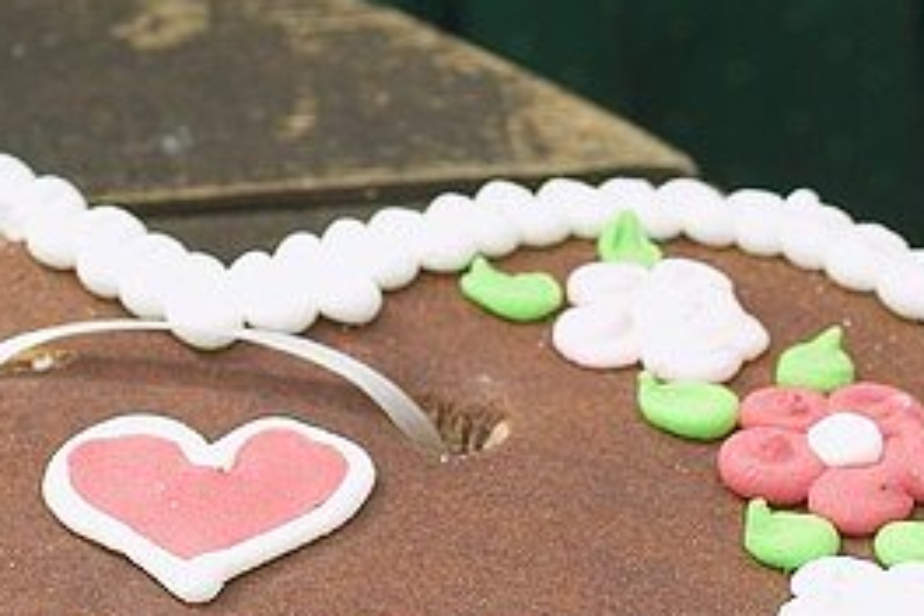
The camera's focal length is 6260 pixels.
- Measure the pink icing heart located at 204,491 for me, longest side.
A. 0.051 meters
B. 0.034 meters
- A.
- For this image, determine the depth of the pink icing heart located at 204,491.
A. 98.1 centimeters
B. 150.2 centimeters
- A.
